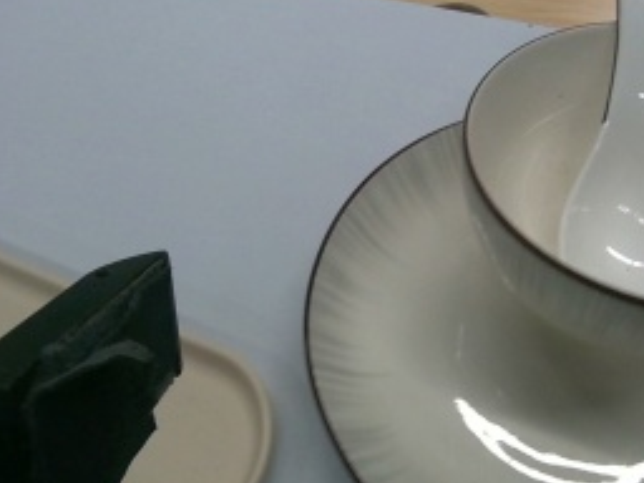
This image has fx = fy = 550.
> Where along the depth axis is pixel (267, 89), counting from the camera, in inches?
about 12 in
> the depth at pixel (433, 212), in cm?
about 22 cm
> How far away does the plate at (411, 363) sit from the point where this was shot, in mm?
about 188 mm
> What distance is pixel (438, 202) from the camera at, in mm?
about 217 mm
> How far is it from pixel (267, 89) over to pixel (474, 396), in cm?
about 20 cm
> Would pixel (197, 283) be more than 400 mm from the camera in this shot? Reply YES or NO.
NO
